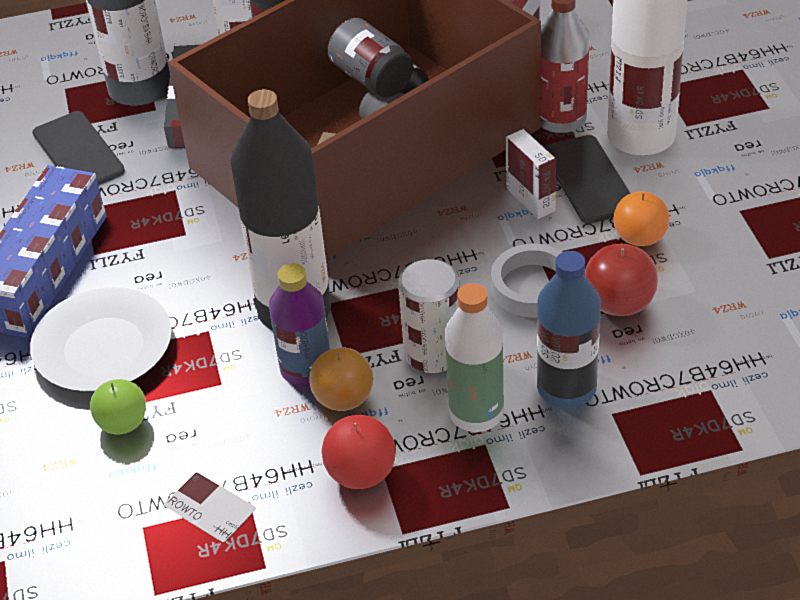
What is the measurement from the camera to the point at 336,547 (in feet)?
5.267

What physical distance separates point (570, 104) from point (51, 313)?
70.2 centimetres

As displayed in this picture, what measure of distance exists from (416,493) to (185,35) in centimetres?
89.1

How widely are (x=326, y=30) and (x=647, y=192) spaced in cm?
49.0

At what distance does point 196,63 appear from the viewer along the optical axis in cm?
193.7

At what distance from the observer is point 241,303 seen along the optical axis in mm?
1858

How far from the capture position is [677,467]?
1652 mm

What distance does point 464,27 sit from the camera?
6.746ft

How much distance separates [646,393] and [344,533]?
372mm

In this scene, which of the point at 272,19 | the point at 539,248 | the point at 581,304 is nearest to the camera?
the point at 581,304

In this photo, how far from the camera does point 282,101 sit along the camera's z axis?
2076mm

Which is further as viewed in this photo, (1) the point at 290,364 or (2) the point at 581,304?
(1) the point at 290,364

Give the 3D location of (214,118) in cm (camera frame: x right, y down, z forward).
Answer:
(-22.4, -21.9, 189.2)

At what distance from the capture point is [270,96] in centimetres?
162.9

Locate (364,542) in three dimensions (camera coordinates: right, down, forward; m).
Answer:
(-0.036, 0.248, 1.608)

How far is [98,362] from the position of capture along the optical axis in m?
1.800

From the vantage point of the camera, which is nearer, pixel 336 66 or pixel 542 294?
pixel 542 294
